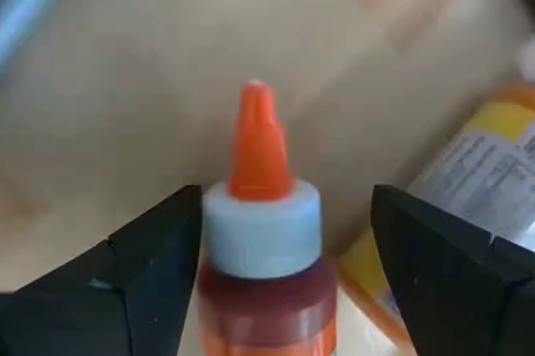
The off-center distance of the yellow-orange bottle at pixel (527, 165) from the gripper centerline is 0.058m to the right.
